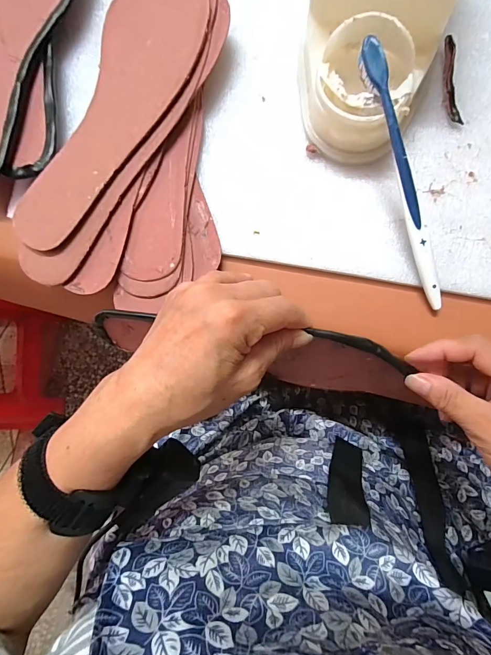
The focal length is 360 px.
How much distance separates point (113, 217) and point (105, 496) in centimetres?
19.6

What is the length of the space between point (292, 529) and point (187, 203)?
0.809 ft

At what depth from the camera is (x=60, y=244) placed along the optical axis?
0.29m

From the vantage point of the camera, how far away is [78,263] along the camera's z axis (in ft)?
0.95

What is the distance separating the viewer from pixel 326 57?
10.36 inches

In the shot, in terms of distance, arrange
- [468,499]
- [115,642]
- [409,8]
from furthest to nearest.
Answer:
1. [468,499]
2. [409,8]
3. [115,642]

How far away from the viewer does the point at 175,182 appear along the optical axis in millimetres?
293

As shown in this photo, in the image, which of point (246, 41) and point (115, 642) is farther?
point (246, 41)

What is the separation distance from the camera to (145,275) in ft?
0.94

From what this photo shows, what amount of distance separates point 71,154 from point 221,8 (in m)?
0.16

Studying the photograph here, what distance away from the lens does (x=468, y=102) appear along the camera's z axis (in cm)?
28.7

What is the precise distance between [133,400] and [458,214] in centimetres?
27.1

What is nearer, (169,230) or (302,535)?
(302,535)

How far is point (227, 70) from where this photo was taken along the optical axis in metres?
0.32

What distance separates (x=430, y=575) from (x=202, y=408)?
17.4 cm

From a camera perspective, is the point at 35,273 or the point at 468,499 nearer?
the point at 35,273

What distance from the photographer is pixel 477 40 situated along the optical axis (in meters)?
0.29

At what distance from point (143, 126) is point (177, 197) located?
55mm

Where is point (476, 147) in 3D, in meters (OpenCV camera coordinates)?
(0.184, -0.142, 0.283)

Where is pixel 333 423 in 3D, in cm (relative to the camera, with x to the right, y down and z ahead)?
(10.2, 11.2, 40.8)

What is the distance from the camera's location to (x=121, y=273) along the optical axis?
0.29m

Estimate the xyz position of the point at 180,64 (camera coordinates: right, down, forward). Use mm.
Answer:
(-47, -194, 287)

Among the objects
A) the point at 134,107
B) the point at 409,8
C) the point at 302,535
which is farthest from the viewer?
the point at 134,107
